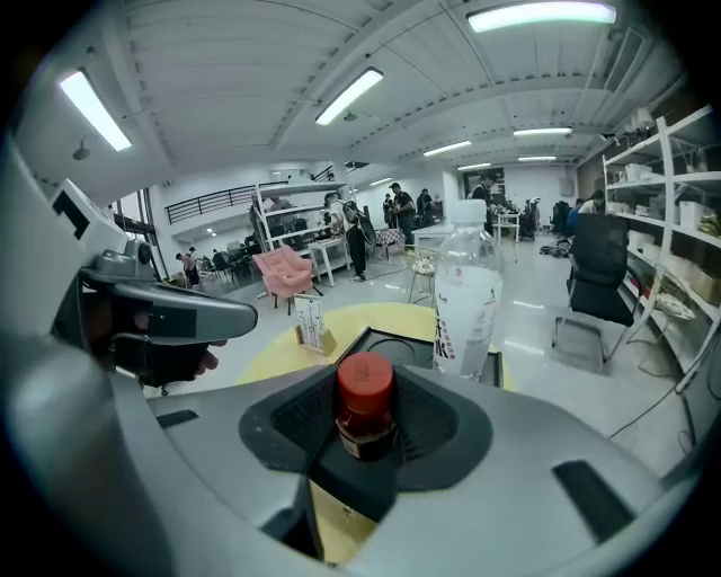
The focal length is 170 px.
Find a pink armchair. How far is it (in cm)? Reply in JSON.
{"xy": [283, 275], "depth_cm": 236.2}
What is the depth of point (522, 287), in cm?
173.0
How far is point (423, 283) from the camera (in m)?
2.330
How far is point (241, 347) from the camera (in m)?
1.751
